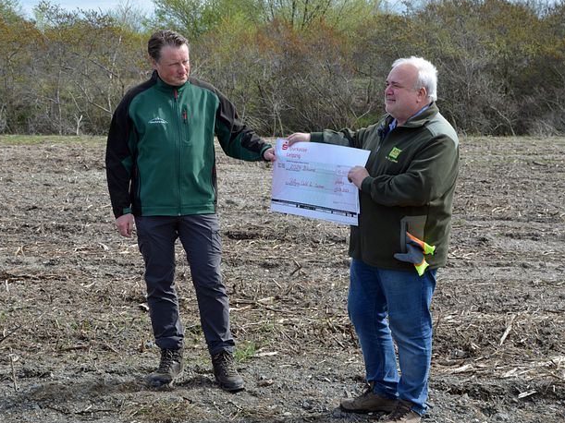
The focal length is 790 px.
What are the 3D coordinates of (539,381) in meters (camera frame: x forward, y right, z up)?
(4.95, 1.61, -1.07)

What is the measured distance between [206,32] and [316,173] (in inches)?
1389

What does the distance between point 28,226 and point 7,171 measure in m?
3.37

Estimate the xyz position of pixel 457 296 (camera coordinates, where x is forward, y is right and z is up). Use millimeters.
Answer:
(6694, 1480, -725)

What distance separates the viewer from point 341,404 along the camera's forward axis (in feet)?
15.1

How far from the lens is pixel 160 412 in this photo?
178 inches

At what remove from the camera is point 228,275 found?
7311 mm

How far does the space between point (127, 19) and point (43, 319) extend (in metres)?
24.6

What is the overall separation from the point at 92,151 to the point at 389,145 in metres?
10.9

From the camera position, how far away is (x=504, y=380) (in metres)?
4.98

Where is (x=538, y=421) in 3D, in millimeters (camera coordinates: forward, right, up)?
(4529, 1470, -1208)

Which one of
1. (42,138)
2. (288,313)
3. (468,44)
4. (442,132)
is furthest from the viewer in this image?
(468,44)

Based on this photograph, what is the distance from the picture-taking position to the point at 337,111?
2667 centimetres

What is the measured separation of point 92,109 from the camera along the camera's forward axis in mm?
26565

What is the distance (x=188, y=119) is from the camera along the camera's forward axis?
4.72 metres

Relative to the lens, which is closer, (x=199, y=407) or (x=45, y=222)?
(x=199, y=407)

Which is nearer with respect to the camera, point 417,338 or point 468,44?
point 417,338

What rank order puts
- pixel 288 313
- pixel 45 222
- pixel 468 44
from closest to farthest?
pixel 288 313, pixel 45 222, pixel 468 44

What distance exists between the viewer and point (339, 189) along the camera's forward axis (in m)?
4.36

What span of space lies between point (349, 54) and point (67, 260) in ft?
71.8

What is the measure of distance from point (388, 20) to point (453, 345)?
984 inches

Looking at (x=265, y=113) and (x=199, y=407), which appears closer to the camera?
(x=199, y=407)

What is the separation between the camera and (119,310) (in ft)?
20.6
